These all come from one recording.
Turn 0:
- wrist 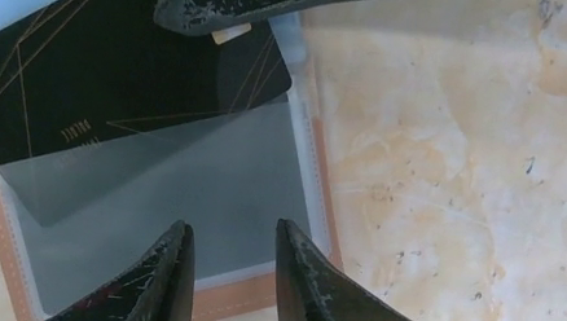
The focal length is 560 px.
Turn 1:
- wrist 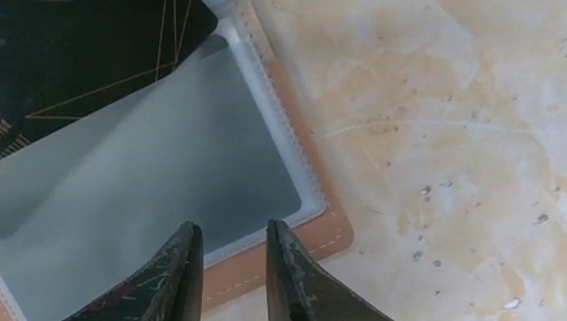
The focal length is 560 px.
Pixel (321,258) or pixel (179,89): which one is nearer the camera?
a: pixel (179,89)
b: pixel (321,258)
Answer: a
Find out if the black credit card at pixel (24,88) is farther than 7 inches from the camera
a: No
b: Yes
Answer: a
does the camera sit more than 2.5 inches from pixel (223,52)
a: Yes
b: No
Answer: a
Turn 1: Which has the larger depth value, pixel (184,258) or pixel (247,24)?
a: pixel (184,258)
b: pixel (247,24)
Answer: b
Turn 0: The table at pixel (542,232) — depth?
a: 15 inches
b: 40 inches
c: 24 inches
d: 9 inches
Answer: d
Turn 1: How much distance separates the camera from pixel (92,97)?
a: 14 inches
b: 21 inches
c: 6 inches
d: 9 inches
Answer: c
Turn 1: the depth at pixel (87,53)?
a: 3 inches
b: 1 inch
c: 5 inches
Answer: c
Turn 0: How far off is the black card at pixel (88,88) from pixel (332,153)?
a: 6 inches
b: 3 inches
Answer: b
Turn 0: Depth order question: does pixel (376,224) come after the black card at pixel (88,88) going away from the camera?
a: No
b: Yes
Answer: b
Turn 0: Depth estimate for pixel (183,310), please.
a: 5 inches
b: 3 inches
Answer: a
